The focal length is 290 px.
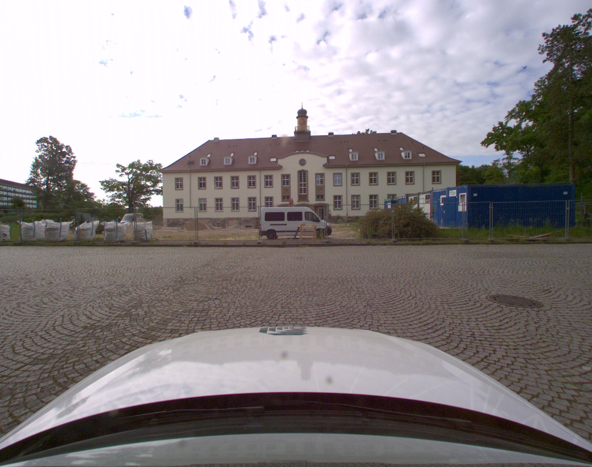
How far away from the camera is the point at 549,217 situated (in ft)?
59.3

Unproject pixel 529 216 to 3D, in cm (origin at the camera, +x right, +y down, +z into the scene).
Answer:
(1384, -104, 1810)

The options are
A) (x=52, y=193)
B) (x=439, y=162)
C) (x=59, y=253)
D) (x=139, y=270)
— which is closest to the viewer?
(x=139, y=270)

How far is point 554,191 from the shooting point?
17982 millimetres

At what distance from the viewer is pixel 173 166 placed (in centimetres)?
5041

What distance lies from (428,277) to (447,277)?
420mm

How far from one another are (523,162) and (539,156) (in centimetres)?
2639

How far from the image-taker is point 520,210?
18024mm

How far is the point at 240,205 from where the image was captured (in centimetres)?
4957

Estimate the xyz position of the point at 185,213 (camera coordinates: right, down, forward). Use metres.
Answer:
(-19.75, -3.58, 49.99)

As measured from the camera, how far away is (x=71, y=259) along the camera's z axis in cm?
1040

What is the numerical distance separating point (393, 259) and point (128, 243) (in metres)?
14.2

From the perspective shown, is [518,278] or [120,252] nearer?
[518,278]

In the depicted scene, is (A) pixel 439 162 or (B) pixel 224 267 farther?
(A) pixel 439 162

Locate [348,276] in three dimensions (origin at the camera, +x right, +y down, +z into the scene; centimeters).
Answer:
(124, 102, 722)

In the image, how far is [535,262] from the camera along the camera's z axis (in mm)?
9032

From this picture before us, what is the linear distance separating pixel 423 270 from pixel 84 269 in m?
9.78

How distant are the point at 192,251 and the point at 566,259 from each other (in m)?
13.1

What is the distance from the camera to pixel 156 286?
6300 mm

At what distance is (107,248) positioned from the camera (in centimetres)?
1437

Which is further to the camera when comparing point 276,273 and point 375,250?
point 375,250

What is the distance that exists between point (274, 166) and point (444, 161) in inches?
1083

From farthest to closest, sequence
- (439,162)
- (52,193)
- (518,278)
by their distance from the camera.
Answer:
(52,193), (439,162), (518,278)
